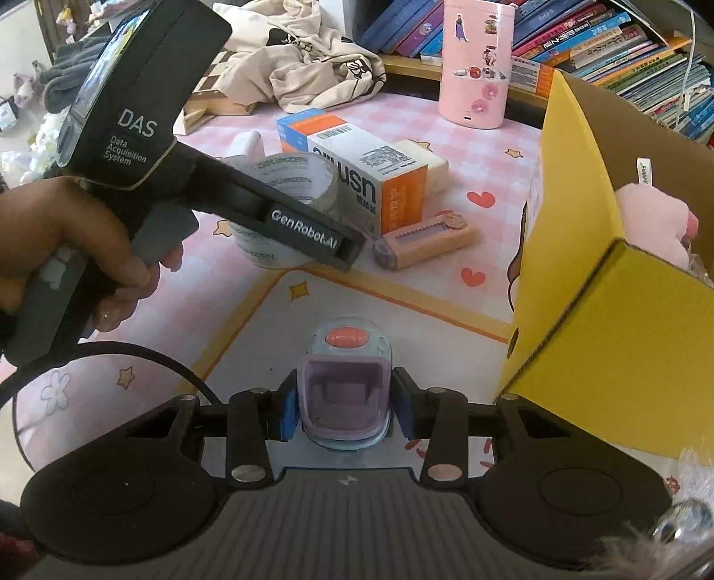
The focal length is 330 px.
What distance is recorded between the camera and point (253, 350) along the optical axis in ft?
0.620

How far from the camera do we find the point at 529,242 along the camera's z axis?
197 millimetres

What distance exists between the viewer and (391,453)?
0.486 ft

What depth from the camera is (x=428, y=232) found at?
0.708 ft

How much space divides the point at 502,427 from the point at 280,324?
0.492ft

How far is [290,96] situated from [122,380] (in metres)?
0.402

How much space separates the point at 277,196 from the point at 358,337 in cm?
6.6

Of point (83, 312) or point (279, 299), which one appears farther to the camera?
point (279, 299)

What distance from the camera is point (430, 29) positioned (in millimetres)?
385

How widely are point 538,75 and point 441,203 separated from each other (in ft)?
0.975

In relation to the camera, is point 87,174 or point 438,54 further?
point 438,54

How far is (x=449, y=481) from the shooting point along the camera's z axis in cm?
5.3

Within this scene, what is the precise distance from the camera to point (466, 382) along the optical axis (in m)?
0.166

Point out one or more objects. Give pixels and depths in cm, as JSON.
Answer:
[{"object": "small plastic stamp", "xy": [343, 392], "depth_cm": 12.0}]

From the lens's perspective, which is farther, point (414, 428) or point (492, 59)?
point (492, 59)

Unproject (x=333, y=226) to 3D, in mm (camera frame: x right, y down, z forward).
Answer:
(-5, -31, 144)

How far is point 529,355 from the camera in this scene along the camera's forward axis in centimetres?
11.6

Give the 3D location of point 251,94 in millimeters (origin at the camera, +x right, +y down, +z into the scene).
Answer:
(-128, -277, 384)
